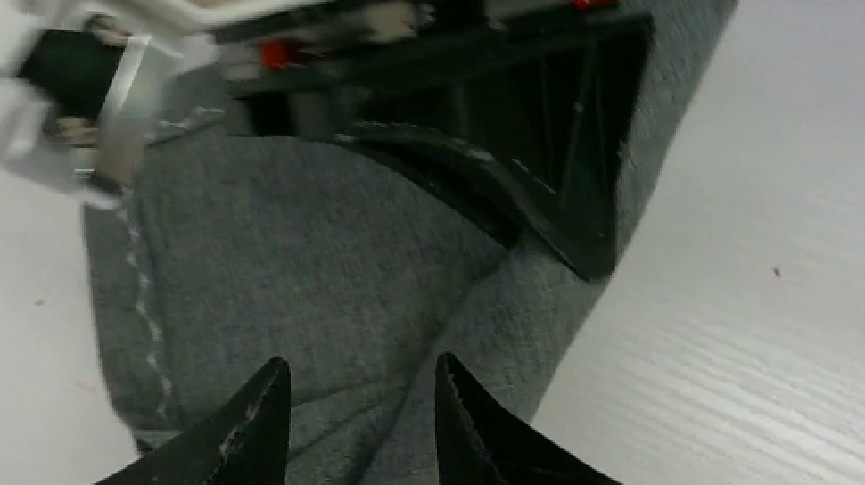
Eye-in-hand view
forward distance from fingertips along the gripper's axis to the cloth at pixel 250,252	11 centimetres
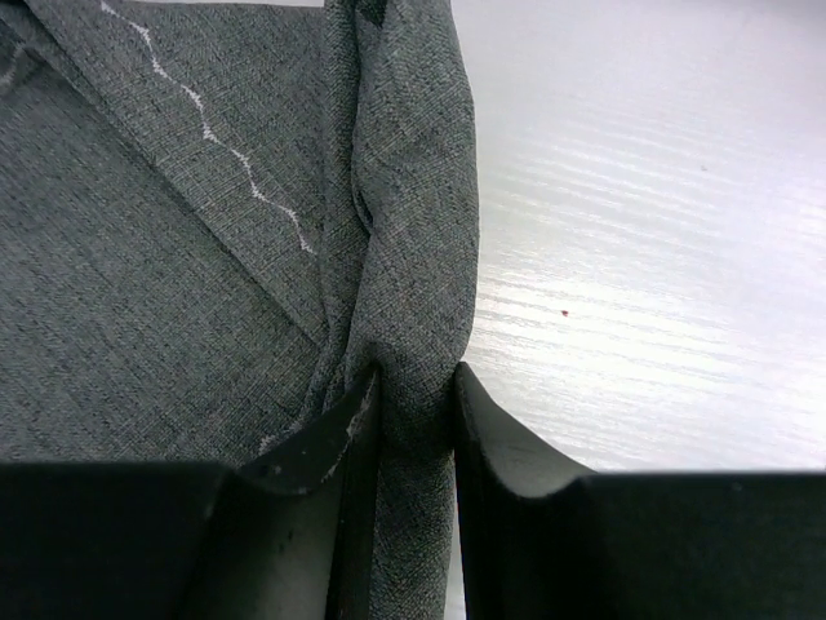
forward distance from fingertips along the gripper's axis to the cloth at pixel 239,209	5 centimetres
